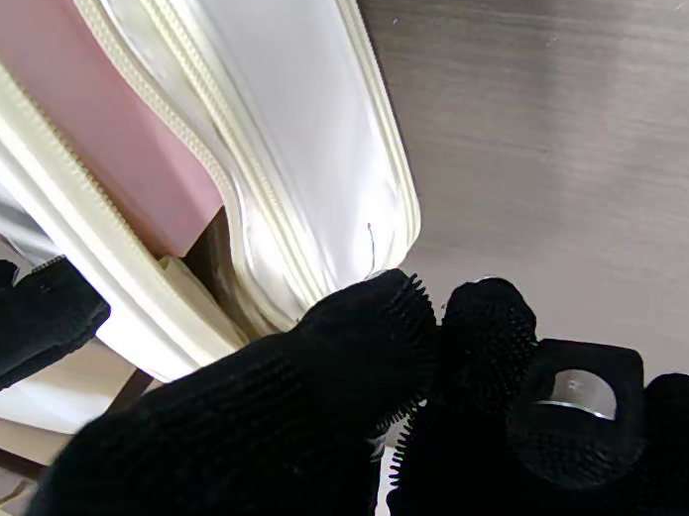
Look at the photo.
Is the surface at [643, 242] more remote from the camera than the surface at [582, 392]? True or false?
True.

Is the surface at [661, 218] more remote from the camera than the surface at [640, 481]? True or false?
True.

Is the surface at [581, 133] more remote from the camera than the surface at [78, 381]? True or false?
False.

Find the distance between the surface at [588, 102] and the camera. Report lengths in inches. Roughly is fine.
Roughly 7 inches.

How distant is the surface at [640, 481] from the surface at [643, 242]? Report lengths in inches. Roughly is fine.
Roughly 6 inches.

